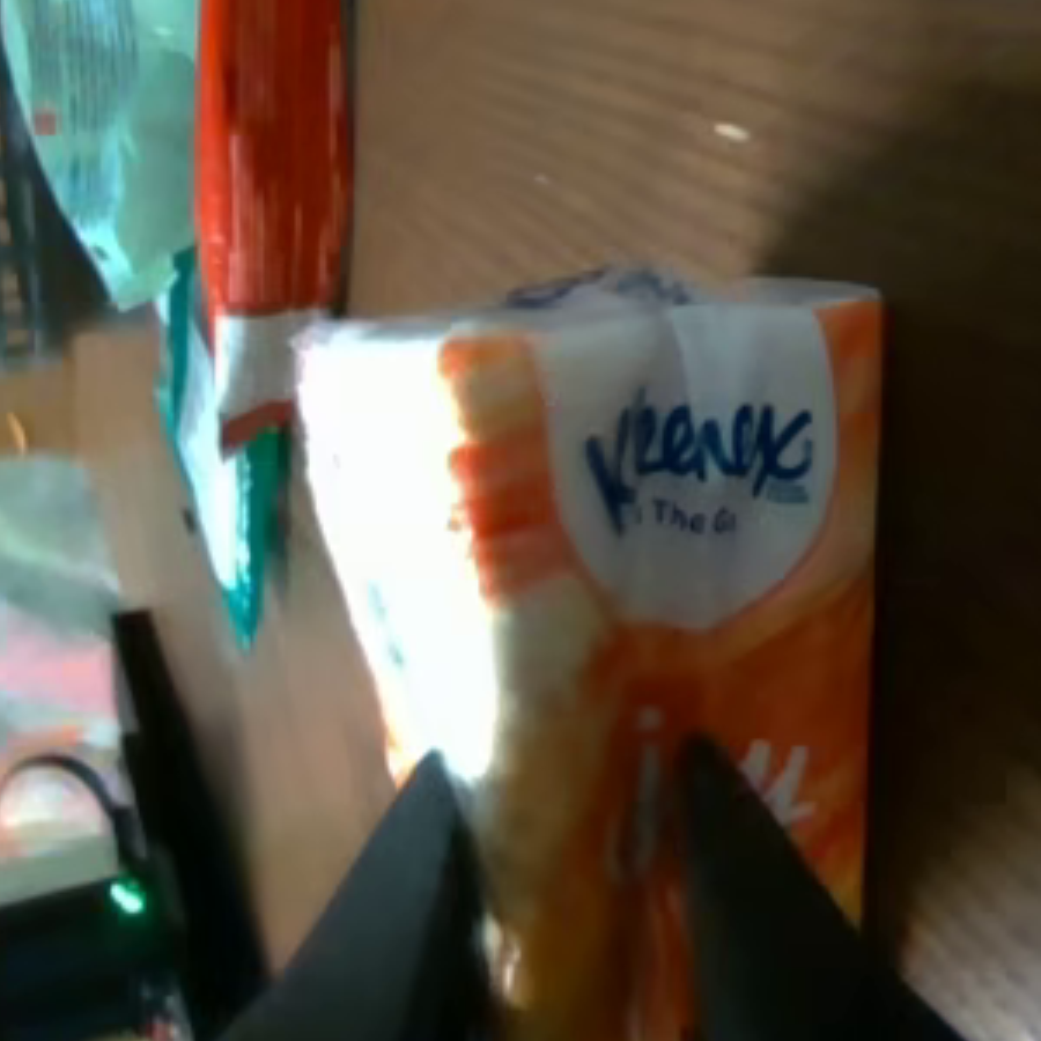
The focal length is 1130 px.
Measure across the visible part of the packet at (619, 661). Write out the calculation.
True span ≈ 4.4 cm
Opposite edges: (369, 661), (869, 661)
Apparent span = 869 − 369 = 500 px
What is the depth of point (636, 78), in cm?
13.4
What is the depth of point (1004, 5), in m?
0.087
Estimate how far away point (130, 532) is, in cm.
61.4
